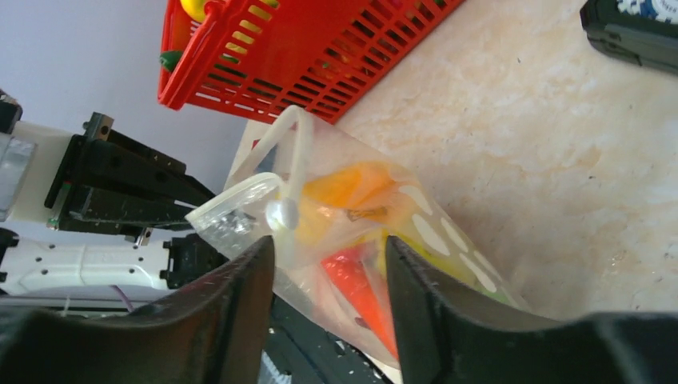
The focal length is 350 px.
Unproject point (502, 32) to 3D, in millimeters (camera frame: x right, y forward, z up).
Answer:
(175, 367, 174)

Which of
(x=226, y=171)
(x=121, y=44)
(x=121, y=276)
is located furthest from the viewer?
(x=226, y=171)

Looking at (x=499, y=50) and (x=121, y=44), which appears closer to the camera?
(x=499, y=50)

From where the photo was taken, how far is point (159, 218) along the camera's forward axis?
9.89 inches

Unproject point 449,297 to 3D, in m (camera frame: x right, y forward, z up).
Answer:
(0.027, 0.084, -0.025)

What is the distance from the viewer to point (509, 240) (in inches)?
12.39

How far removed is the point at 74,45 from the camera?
0.619 meters

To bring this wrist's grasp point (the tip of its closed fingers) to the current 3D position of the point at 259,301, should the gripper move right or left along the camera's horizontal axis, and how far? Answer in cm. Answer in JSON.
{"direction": "left", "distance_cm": 2.3}

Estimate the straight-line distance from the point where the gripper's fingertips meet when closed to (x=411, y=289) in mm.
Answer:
53

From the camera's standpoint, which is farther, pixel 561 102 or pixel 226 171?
pixel 226 171

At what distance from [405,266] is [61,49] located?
77.2cm

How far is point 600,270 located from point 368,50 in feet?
1.096

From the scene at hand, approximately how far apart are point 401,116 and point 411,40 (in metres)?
0.095

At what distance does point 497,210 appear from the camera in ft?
1.079

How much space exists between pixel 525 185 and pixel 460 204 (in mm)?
66

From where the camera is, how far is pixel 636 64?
10.59 inches

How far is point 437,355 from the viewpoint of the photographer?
7.7cm

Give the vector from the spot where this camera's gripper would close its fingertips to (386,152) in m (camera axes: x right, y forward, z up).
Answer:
(0.066, 0.304, 0.075)

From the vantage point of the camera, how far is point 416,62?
45.1 cm

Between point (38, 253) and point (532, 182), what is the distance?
1.987 ft

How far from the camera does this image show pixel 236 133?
0.833 metres

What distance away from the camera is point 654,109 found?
0.847 ft

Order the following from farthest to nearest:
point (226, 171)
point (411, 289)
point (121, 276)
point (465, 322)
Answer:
point (226, 171) > point (121, 276) > point (411, 289) > point (465, 322)

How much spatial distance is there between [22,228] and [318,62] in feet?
2.176

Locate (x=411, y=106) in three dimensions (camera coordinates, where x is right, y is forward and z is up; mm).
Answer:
(92, 441, 113)

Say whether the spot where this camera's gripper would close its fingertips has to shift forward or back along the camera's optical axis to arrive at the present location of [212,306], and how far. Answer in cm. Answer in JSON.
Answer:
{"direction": "back", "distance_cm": 7.3}

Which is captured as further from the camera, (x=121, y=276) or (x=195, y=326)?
(x=121, y=276)
